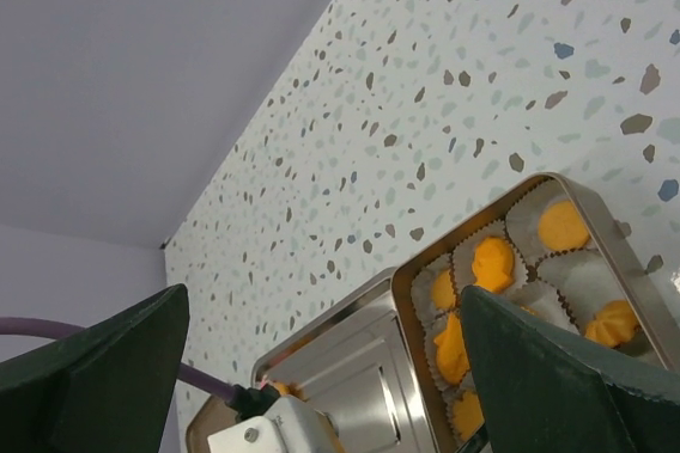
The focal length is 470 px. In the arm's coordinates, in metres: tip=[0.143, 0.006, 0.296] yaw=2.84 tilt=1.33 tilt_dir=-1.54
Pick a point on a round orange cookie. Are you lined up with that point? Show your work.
Round orange cookie: pixel (562, 228)
Where the gripper would land if it went straight down: (649, 339)
Offset right in the picture ~ -0.048 m
Offset up in the picture ~ 0.090 m
Picture right, in the arm's axes = (cos(yaw), sin(yaw)) = (cos(2.84), sin(2.84)) = (-0.955, 0.297)
Picture up, in the arm's axes = (-sin(yaw), cos(yaw)) = (-0.297, -0.955)
Move = offset right * picture right + offset up * picture up = -0.048 * (-0.955, 0.297) + 0.090 * (-0.297, -0.955) = (0.019, -0.100) m
Goal = tip + move = (0.143, 0.006) + (0.019, -0.100) = (0.162, -0.094) m
Distance to move = sqrt(0.019**2 + (-0.100)**2) = 0.102 m
Lined up (within 0.02 m)? 0.102 >= 0.02, so no
